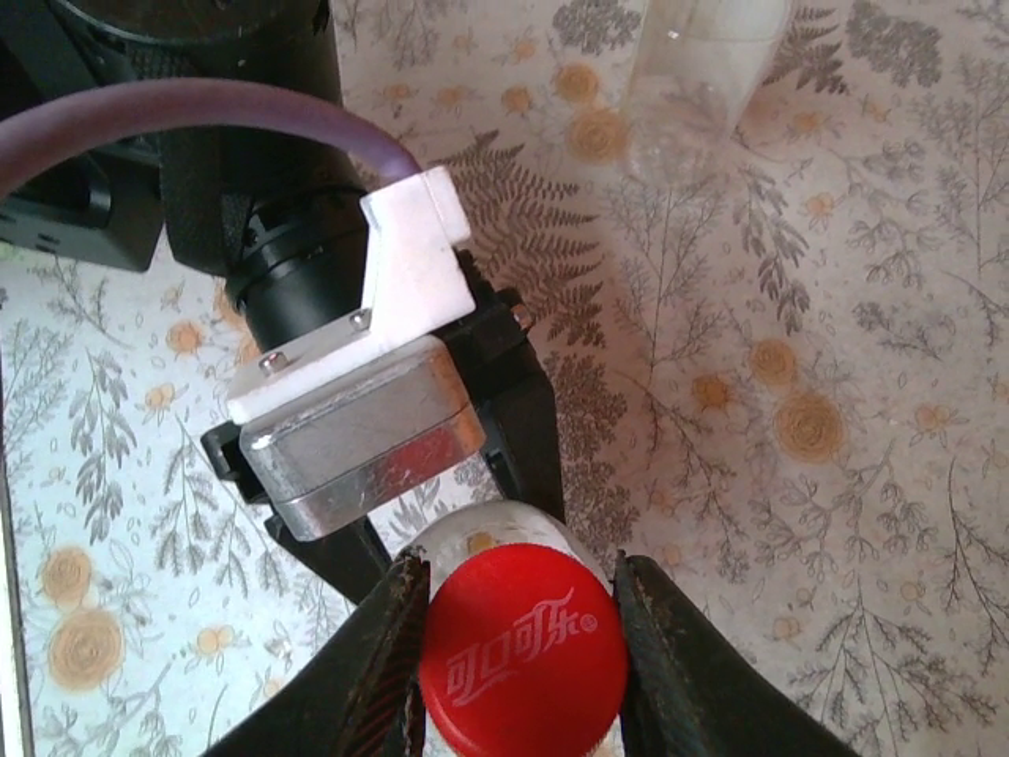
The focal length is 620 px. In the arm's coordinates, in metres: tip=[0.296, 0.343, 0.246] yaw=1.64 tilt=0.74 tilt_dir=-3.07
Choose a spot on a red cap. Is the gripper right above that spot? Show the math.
Red cap: pixel (522, 666)
Spot straight below the gripper: (519, 589)
Offset right in the image ≈ 0.000 m
Offset up in the image ≈ -0.009 m
Image right, in the arm's axes = (cos(yaw), sin(yaw)) = (cos(1.64), sin(1.64)) = (-0.069, 0.998)
Image up, in the arm's axes = (-sin(yaw), cos(yaw)) = (-0.998, -0.069)
Move = offset right × image right + offset up × image up = 0.000 × (-0.069, 0.998) + (-0.009) × (-0.998, -0.069) = (0.009, 0.001) m
New position = tip + move = (0.296, 0.343) + (0.009, 0.001) = (0.305, 0.344) m
Distance to move = √(0.009² + 0.001²) = 0.009 m
Lined up (within 0.02 m)? 0.009 < 0.02, so yes
